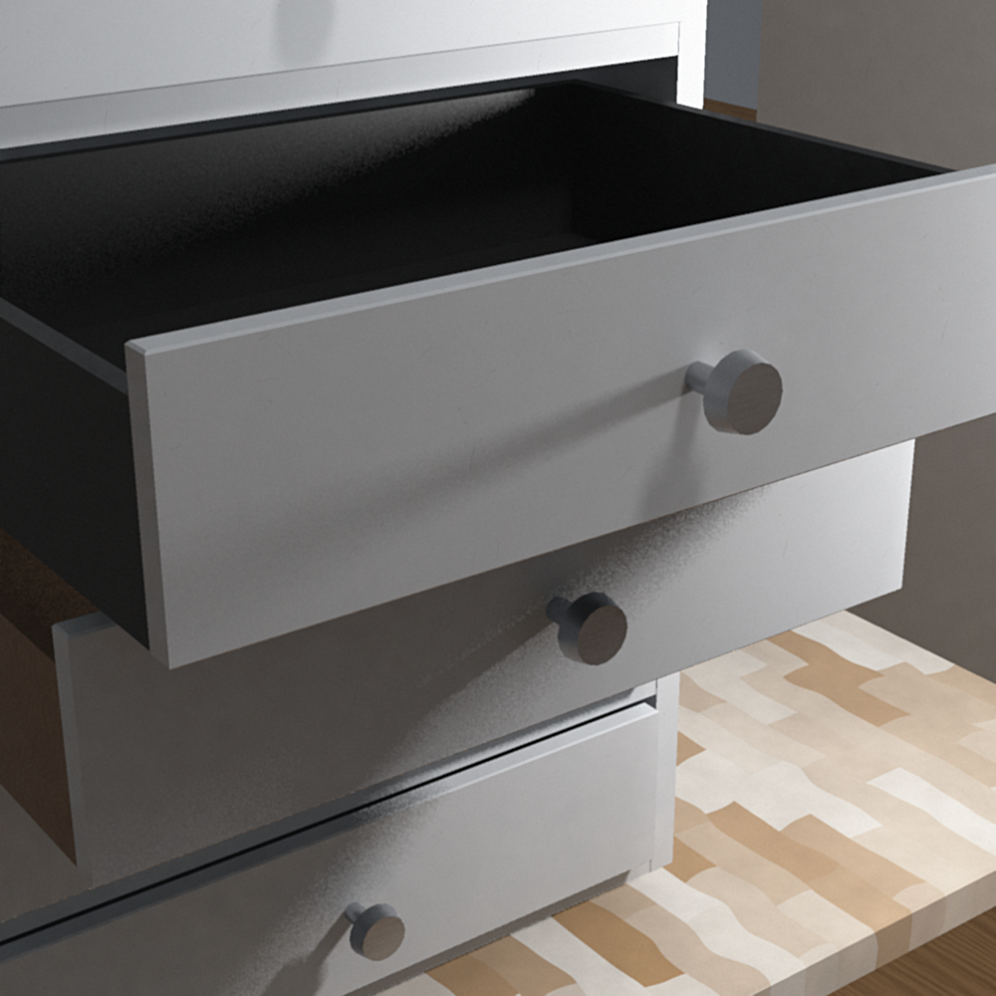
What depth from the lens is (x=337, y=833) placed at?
903mm

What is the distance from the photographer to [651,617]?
2.462ft

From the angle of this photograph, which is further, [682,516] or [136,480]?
[682,516]

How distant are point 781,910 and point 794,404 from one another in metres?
0.464

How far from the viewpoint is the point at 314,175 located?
0.859m

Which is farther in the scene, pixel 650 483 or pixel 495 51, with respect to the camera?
pixel 495 51

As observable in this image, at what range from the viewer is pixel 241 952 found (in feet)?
2.921

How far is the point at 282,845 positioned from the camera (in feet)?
2.931

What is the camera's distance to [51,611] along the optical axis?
819mm

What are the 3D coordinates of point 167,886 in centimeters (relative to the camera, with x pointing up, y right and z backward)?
(-17.7, -15.0, -86.2)

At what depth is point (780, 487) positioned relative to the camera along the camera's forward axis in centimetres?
77.1

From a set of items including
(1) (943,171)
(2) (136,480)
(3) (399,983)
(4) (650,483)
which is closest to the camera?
(2) (136,480)

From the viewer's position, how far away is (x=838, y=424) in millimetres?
668

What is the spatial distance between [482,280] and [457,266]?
13.81 inches

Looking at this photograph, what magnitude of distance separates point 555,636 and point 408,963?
1.007 ft

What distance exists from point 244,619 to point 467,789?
42.2 cm

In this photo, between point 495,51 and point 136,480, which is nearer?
point 136,480

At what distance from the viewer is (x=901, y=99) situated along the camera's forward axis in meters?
2.200

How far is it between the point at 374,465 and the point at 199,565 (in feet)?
0.198

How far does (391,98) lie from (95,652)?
57.5cm

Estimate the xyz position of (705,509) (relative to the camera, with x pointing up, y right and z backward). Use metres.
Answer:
(-0.005, 0.082, -0.749)

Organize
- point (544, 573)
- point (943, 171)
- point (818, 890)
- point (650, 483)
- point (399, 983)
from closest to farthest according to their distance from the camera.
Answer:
point (650, 483) < point (544, 573) < point (943, 171) < point (399, 983) < point (818, 890)

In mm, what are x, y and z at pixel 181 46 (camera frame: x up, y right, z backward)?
(173, -121, -726)
